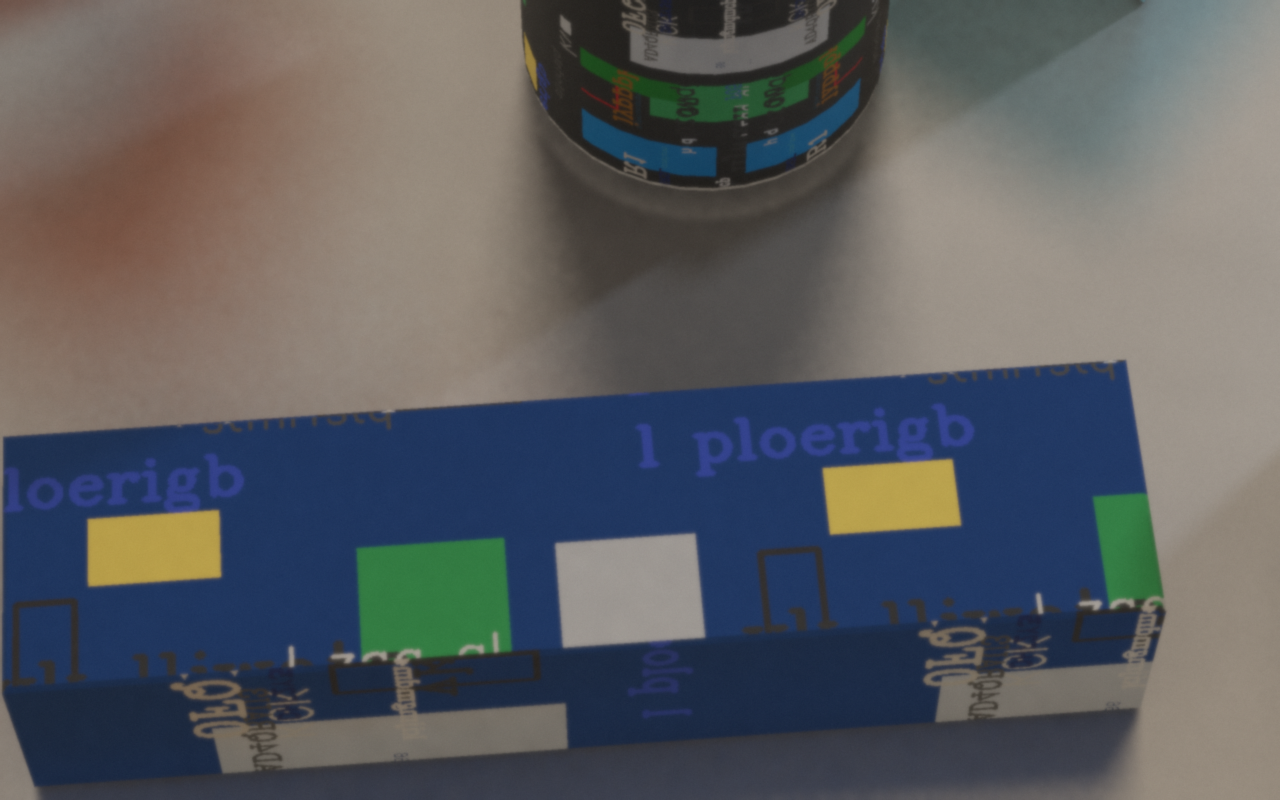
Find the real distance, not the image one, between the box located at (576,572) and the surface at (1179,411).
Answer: 121 millimeters.
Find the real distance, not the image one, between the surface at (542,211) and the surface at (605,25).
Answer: 50 millimeters.
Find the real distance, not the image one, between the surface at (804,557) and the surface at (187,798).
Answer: 111 millimeters.
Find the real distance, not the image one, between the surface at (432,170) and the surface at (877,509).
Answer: 123 millimeters.
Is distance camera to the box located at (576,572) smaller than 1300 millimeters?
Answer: Yes.
